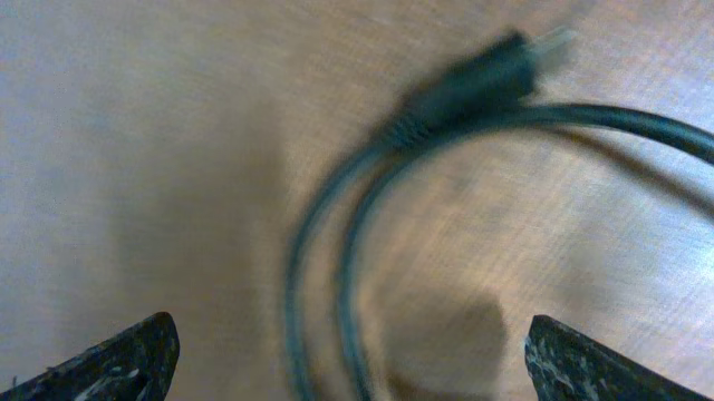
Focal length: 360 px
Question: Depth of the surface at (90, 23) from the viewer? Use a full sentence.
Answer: Looking through the camera, the surface at (90, 23) is about 18.0 cm away.

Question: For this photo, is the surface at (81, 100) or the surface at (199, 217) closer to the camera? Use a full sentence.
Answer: In this photo, of the surface at (81, 100) and the surface at (199, 217), the one closer to the camera is the surface at (199, 217).

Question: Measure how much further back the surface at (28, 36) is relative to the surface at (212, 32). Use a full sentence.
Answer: Behind the surface at (212, 32), at a greater camera distance, sits the surface at (28, 36), by 4.3 cm.

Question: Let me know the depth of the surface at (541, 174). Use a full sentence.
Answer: By my estimate, the surface at (541, 174) is 11.1 cm from the camera.

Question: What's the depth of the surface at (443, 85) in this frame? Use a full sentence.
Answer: By my estimate, the surface at (443, 85) is 11.9 cm from the camera.

